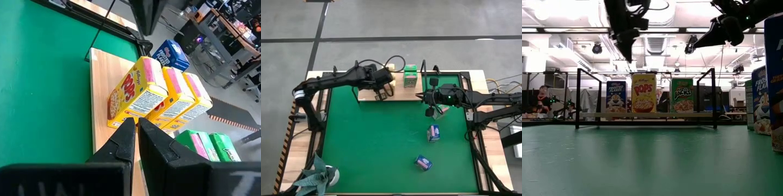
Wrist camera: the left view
[request] What would the boxes near 138,98 measure tip to tip? (in cm) Number only.
[reply] 13.9
[request] Camera-to-boxes near 138,98 range? (in cm) Number only.
[reply] 26.6
[request] the depth at the shelf near 99,117? (in cm) Number only.
[reply] 33.0
[request] If I drew a straight line from the boxes near 138,98 to the shelf near 99,117, how long would it be? (in cm) Number only.
[reply] 9.9
